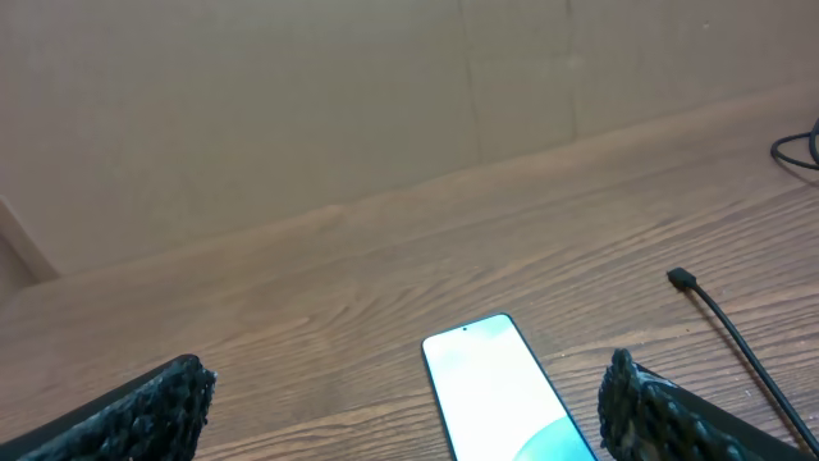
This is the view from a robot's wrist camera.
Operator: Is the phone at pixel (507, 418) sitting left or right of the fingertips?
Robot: right
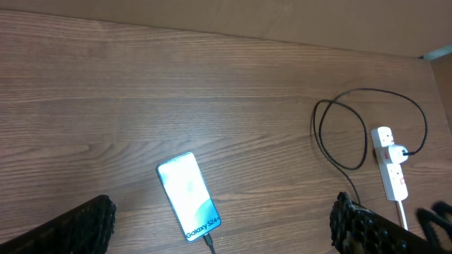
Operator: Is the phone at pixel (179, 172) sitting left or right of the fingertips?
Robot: left
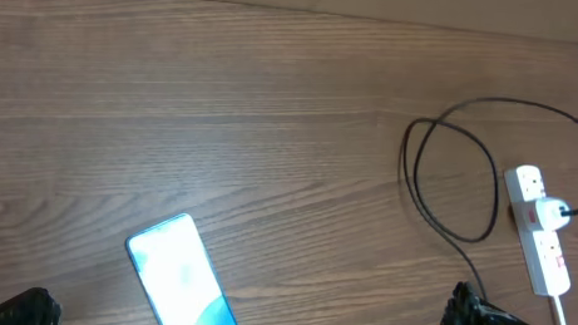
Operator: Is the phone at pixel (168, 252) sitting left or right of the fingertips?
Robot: left
